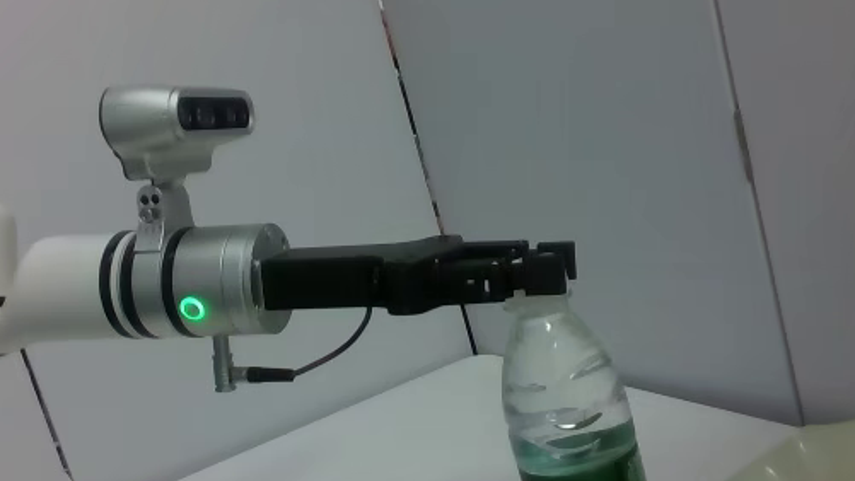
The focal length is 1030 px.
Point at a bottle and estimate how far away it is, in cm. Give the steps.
Location: (564, 399)
Edge pixels: (520, 476), (637, 449)
Apparent size = sqrt((637 - 520)**2 + (476 - 449)**2) = 120 px
Physical size ~ 5.6 cm
Depth = focal length * physical size / apparent size = 1030 * 5.6 / 120 = 48.1 cm
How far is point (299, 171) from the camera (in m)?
0.942
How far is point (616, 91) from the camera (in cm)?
74.4
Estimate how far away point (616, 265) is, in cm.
81.4
